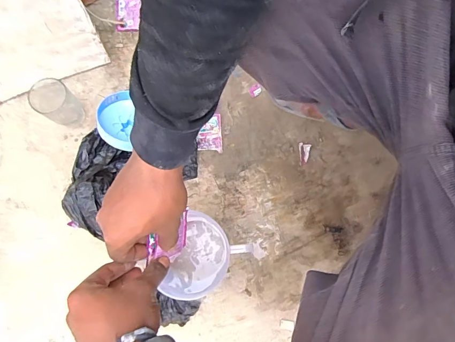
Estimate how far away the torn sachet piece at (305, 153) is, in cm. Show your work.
Endpoints: (305, 143), (301, 165)
True size ≈ 4.2 cm
Size in the image = √((305 − 301)² + (165 − 143)²) = 22 px
Focal length ≈ 340 px
Distance = focal length × true size ÷ size in the image = 340 × 4.2 ÷ 22 = 64.9 cm
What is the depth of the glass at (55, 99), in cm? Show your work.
Endpoints: (31, 87), (84, 118)
True size ≈ 11.2 cm
Size in the image = √((84 − 31)² + (118 − 87)²) = 61 px
Distance = focal length × true size ÷ size in the image = 340 × 11.2 ÷ 61 = 62.4 cm
